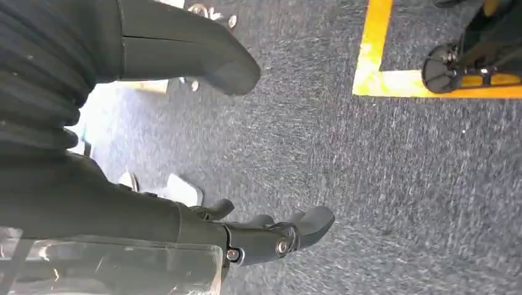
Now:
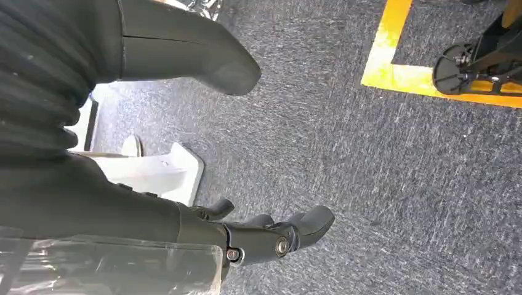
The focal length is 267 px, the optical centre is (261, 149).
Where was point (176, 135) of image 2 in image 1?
[172, 167]
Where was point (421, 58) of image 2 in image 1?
[408, 62]
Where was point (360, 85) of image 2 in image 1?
[352, 95]
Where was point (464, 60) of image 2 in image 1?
[451, 57]
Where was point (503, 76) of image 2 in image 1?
[491, 68]
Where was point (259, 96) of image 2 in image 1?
[253, 118]
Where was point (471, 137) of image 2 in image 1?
[471, 132]
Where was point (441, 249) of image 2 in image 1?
[460, 251]
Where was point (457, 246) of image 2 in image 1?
[476, 246]
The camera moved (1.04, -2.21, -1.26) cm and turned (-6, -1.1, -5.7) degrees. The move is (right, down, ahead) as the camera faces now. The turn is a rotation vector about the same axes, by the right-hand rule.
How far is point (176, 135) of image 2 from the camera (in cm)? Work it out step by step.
In image 1: (172, 167)
Lens distortion: small
Corrected for the turn = (172, 167) rotated by (6, 1.1, 5.7) degrees = (178, 130)
Disparity in y = 130 - 135 = -5 px, too small to triangulate
Depth ≈ 139.3 cm
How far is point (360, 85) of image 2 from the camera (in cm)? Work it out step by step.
In image 1: (352, 95)
Lens distortion: small
Corrected for the turn = (352, 95) rotated by (6, 1.1, 5.7) degrees = (367, 75)
Disparity in y = 75 - 85 = -10 px
Pixels from centre = 75 - 149 = -74 px
Depth = (focal length · move down - pixels from centre · move ahead) / disparity = (267 · (-2.21) - (-74) · (-1.26)) / (-10) = (-590.07 - 93.24) / (-10) = -683.31 / (-10) = 68.3 cm
